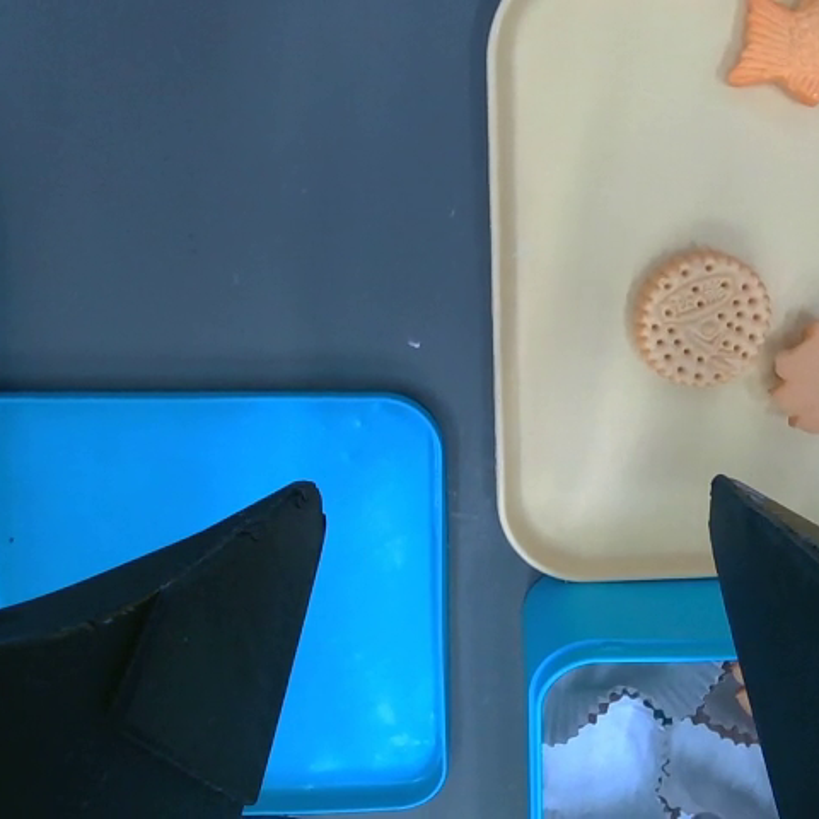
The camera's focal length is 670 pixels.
Q: Which side edge of the frame is the round dotted orange cookie at 702,302 closest to: left or right?
A: Right.
Q: As the camera sees it, are both 'the gripper isn't right of the fish-shaped orange cookie at 813,46' and 'the fish-shaped orange cookie at 813,46 isn't left of the gripper' true?
A: Yes.
Q: If the camera image were mistakenly flipped horizontally, would the round dotted orange cookie at 702,302 appear to the left or right of the gripper?
A: Left.
